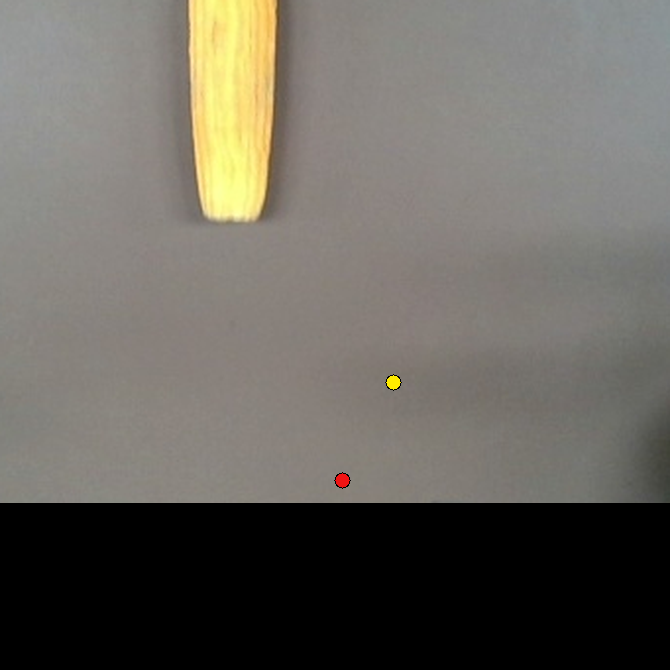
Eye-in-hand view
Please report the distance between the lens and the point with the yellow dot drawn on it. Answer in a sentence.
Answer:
Seen from the camera, the point with the yellow dot drawn on it lies at a depth of 52 centimetres.
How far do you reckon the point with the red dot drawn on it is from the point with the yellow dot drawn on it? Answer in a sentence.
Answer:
The point with the red dot drawn on it and the point with the yellow dot drawn on it sit about 8 centimetres from each other.
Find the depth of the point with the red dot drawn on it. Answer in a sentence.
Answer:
The depth of the point with the red dot drawn on it is 53 centimetres.
